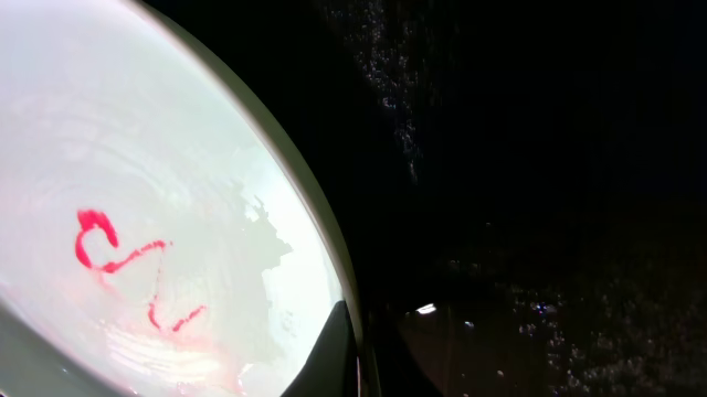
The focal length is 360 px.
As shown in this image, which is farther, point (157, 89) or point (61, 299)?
point (61, 299)

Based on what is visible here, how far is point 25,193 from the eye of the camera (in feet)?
0.399

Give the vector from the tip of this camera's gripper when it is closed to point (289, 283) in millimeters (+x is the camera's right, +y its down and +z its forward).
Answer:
(-17, -10, 6)

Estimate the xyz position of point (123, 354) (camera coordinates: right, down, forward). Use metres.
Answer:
(-0.091, 0.063, 0.141)

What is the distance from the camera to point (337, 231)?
0.290 ft

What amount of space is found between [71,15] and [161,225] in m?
0.057

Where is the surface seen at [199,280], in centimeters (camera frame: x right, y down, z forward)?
(-4.7, 2.6, 11.1)

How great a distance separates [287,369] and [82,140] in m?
0.094

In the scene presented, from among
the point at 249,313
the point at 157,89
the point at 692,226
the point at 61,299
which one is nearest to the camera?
the point at 692,226

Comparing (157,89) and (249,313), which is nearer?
(157,89)

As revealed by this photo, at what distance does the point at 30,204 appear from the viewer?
12.3 centimetres

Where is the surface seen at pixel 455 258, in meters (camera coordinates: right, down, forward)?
(0.025, 0.014, 0.084)

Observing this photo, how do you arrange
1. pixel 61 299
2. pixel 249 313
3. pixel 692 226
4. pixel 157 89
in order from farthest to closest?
pixel 61 299 > pixel 249 313 > pixel 157 89 > pixel 692 226

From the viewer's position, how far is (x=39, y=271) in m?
0.137

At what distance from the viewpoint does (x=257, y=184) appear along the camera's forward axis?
9.0 centimetres

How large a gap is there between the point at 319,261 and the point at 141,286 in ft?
0.230

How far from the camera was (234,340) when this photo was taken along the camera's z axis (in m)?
0.118

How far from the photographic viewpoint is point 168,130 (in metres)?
0.092

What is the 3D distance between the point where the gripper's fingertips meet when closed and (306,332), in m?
0.019

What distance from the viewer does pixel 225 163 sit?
3.58 inches

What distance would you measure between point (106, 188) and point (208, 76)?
5.5 cm

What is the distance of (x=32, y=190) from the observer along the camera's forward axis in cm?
12.0

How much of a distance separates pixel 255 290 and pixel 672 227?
9.9 centimetres

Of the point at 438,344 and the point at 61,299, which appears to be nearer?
the point at 438,344

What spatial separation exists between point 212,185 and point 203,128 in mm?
16

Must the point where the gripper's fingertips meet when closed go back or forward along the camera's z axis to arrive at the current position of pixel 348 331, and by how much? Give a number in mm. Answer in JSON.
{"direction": "back", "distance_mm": 22}

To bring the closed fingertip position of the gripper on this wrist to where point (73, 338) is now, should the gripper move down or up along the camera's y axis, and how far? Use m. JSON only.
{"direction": "down", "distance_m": 0.024}
